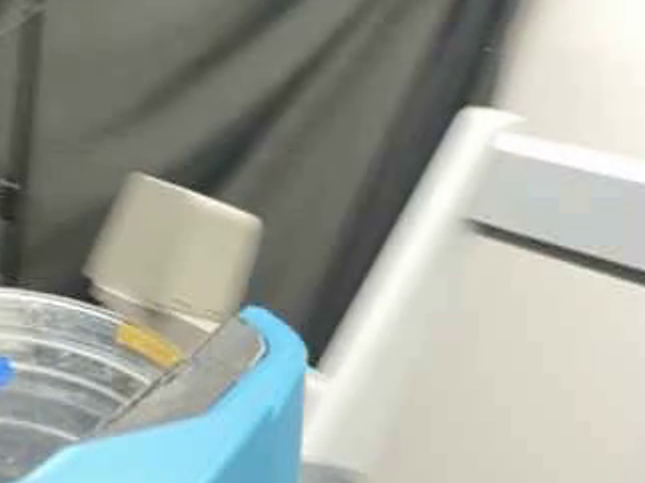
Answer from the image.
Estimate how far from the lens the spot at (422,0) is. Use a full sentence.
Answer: The camera sees the spot at (422,0) at a depth of 1.29 m.
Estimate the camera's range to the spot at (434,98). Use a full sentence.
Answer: Measured from the camera, the spot at (434,98) is 1.29 m away.
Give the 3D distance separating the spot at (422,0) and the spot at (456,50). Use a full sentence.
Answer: In the real scene, the spot at (422,0) and the spot at (456,50) are separated by 0.09 m, point to point.
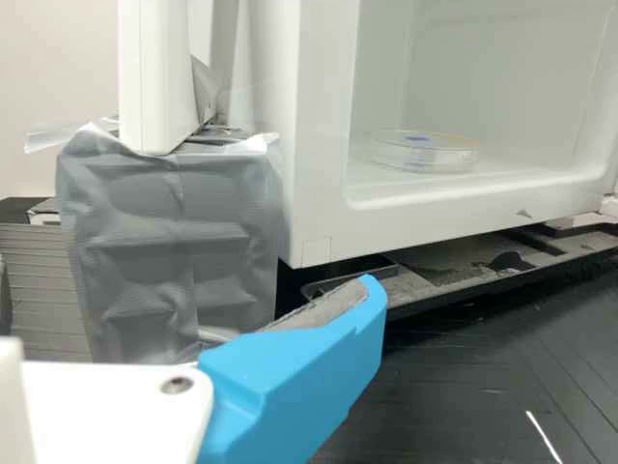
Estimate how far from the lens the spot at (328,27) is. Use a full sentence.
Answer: The camera sees the spot at (328,27) at a depth of 0.20 m.
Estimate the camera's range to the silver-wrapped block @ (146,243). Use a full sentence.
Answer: Measured from the camera, the silver-wrapped block @ (146,243) is 0.20 m away.
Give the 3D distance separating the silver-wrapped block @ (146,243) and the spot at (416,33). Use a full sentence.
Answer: In the real scene, the silver-wrapped block @ (146,243) and the spot at (416,33) are separated by 0.48 m, point to point.
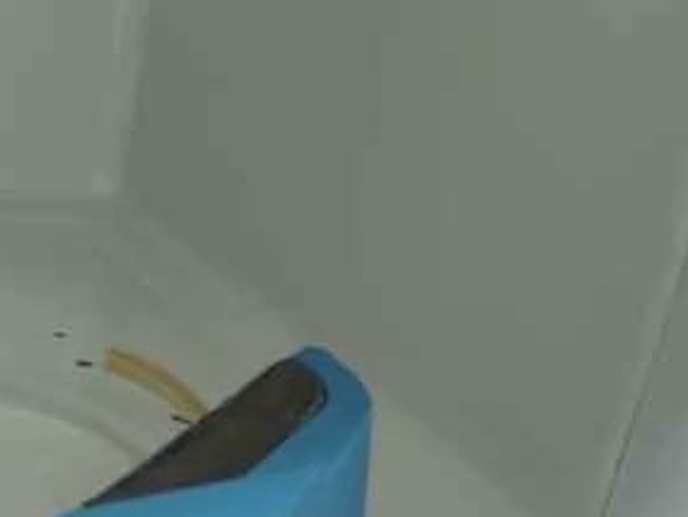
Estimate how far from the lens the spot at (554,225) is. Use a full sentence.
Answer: The camera sees the spot at (554,225) at a depth of 0.22 m.
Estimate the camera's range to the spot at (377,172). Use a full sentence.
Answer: Measured from the camera, the spot at (377,172) is 0.27 m away.
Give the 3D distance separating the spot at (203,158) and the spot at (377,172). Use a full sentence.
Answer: In the real scene, the spot at (203,158) and the spot at (377,172) are separated by 0.09 m, point to point.
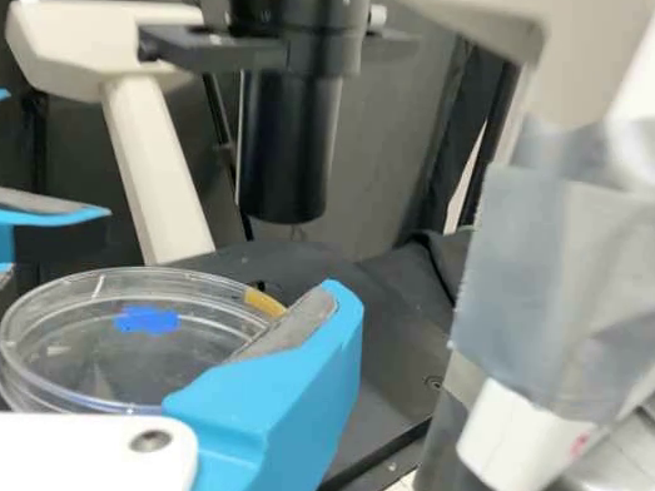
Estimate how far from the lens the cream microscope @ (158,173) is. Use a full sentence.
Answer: The camera sees the cream microscope @ (158,173) at a depth of 0.39 m.
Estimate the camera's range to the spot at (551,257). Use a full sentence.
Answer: Measured from the camera, the spot at (551,257) is 0.12 m away.
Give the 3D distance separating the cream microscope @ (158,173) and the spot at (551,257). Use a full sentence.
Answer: In the real scene, the cream microscope @ (158,173) and the spot at (551,257) are separated by 0.32 m, point to point.
